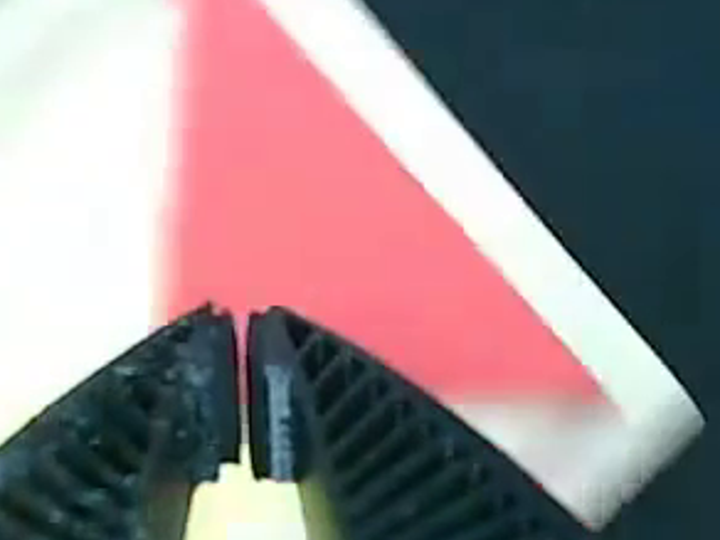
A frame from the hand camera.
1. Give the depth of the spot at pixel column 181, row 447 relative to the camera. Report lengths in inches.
Approximately 4.4 in.
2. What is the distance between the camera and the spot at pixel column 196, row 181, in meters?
Approximately 0.177 m.
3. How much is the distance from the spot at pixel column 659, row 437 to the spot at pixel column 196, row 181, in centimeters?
Approximately 10.2 cm.
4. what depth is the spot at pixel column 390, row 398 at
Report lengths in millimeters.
Approximately 114 mm.
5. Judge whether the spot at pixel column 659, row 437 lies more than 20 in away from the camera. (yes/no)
No.
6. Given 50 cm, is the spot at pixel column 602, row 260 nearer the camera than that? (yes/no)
Yes.
